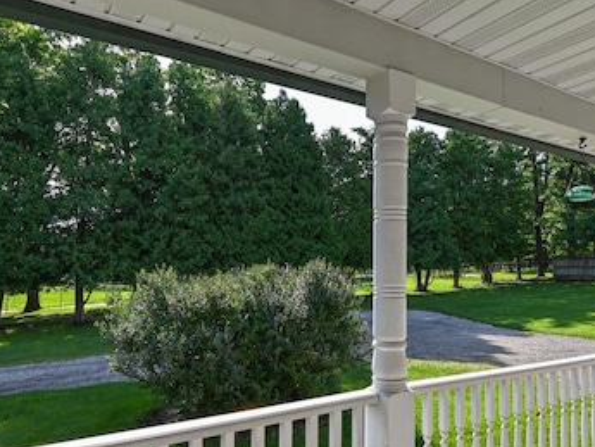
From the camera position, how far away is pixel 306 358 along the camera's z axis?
481cm

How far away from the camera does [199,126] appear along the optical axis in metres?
14.5

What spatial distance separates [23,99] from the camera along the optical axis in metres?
12.4

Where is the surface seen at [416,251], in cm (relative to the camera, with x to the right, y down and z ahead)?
(456, 111, 1983)

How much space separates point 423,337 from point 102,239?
7.98 meters

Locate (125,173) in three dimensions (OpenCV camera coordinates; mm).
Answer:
(-4432, -1250, 13232)

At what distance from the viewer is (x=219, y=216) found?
1415cm

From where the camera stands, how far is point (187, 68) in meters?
14.4

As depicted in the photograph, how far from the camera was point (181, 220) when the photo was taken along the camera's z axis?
44.1 feet

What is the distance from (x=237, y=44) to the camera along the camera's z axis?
6.77ft

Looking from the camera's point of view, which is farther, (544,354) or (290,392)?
(544,354)

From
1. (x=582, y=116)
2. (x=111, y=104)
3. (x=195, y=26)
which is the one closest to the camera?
(x=195, y=26)

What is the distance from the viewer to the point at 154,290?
191 inches

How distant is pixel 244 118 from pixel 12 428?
36.6ft

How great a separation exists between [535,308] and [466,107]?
13053 millimetres

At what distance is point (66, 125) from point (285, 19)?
500 inches

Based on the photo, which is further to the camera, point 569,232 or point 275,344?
point 569,232

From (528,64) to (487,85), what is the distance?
0.24 m

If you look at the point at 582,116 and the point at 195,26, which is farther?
the point at 582,116

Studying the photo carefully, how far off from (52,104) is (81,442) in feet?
42.6

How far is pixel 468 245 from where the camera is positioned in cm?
2121

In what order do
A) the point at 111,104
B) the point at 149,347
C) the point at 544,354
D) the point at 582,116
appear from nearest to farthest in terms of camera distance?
the point at 582,116, the point at 149,347, the point at 544,354, the point at 111,104

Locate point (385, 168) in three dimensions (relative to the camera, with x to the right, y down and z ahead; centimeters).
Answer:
(37, -23, 219)
